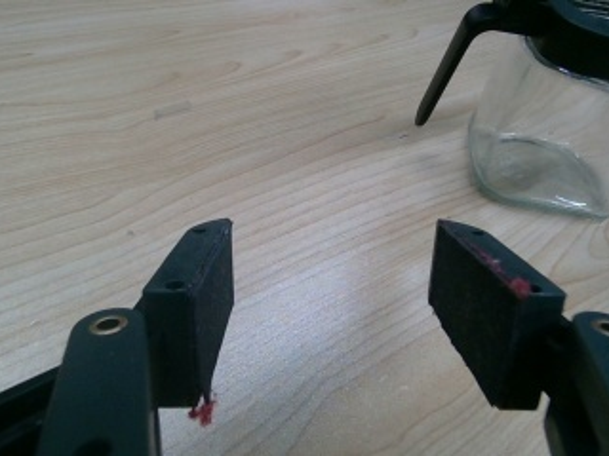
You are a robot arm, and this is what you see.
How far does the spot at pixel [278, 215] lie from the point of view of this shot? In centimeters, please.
Depth: 18.2 centimeters.

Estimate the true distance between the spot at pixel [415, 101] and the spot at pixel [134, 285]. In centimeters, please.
approx 20.4 centimeters

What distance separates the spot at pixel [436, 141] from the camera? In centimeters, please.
I'd say 23.6 centimeters.

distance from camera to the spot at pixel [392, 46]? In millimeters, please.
321 millimeters, roughly.

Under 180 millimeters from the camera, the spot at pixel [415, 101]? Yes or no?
no

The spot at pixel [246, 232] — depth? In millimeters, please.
173 millimeters from the camera.

